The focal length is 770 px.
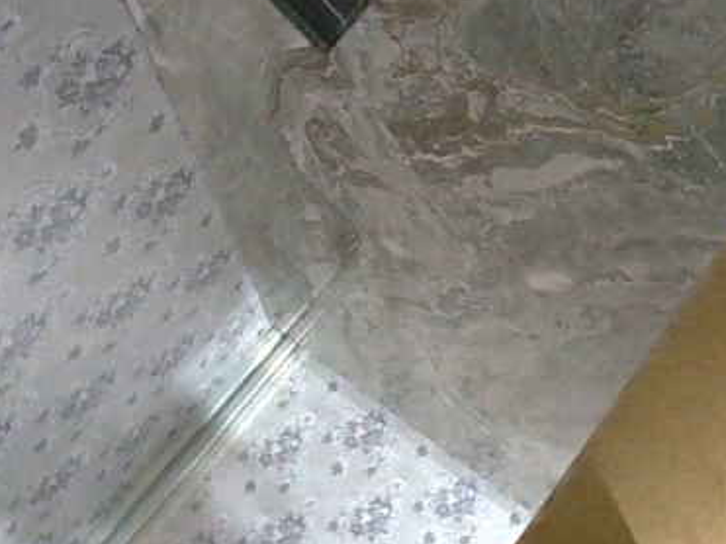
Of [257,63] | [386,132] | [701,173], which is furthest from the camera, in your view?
[257,63]

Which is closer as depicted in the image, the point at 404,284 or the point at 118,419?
the point at 404,284

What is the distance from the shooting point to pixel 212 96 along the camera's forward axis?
42.8cm

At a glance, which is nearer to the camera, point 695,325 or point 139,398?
point 695,325

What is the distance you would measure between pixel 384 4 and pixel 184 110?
0.236 m

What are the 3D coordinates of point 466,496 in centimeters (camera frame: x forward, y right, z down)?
(75.0, 10.4, 22.6)

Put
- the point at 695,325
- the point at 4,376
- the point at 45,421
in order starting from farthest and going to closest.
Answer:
the point at 45,421 → the point at 4,376 → the point at 695,325

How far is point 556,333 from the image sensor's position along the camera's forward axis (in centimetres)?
36.7

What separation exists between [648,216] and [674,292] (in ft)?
0.132

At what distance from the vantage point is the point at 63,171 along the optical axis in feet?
1.453

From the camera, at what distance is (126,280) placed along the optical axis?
55.0cm

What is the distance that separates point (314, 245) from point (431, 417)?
0.777 ft

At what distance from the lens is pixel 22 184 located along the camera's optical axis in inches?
16.76

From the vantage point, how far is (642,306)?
29.4 cm

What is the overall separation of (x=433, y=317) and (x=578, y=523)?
0.369 m

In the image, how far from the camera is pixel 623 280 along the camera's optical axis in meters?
0.291

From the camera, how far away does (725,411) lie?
10.2 centimetres

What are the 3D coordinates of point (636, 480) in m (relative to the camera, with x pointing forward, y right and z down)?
(0.099, 0.037, 0.028)

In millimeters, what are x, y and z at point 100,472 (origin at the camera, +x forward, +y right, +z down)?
(680, -224, 174)

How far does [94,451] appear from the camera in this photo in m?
0.651

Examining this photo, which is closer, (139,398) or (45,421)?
(45,421)

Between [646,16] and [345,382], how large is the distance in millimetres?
651

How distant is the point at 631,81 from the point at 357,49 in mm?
119
